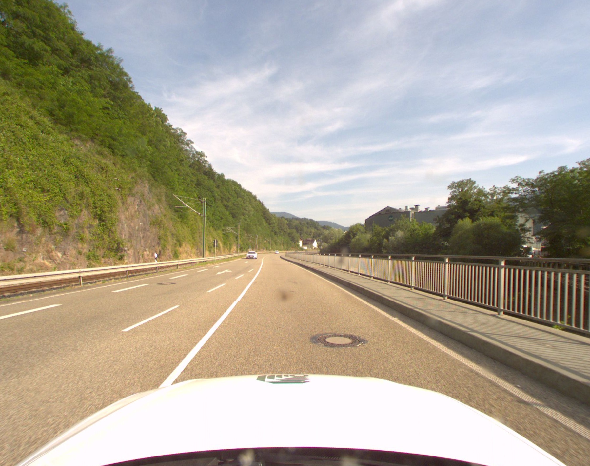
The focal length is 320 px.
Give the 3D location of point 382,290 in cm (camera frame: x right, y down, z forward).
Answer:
(267, 178, 990)

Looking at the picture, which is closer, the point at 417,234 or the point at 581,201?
the point at 581,201

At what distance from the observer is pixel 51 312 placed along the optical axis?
7301 millimetres

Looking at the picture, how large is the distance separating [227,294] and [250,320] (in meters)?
3.98

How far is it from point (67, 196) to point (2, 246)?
6.04m

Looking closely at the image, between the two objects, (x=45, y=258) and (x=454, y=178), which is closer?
(x=45, y=258)

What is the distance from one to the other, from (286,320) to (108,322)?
147 inches

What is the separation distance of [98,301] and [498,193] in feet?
193

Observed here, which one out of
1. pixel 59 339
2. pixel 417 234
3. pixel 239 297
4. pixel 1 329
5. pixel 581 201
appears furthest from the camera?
pixel 417 234

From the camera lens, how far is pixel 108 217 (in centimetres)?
2724

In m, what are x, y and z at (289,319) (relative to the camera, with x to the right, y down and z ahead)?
(-0.14, 1.83, 6.71)

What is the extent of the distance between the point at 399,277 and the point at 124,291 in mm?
10113

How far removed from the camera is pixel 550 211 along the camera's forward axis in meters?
36.6

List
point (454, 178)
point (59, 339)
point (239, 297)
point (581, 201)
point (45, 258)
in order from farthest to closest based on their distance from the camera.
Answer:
point (454, 178) → point (581, 201) → point (45, 258) → point (239, 297) → point (59, 339)

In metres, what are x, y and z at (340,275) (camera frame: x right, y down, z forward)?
(2.20, 2.10, 15.71)

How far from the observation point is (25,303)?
8606mm

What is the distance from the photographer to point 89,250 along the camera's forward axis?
80.4 feet

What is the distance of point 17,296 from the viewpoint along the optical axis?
9739mm

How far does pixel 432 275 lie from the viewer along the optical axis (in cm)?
956

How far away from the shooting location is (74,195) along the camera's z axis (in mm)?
23657

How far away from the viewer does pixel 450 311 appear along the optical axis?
6642mm

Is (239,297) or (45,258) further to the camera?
(45,258)

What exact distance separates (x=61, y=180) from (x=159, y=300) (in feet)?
62.8
